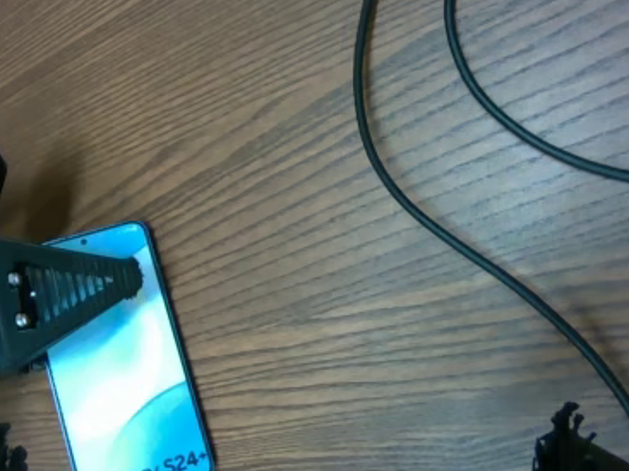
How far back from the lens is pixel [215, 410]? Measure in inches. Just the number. 12.6
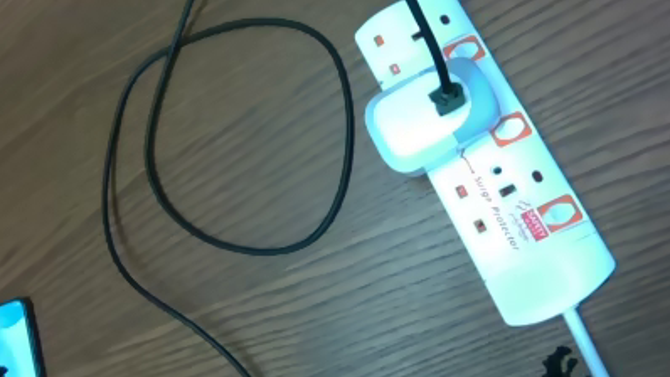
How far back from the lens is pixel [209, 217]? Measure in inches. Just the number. 16.0
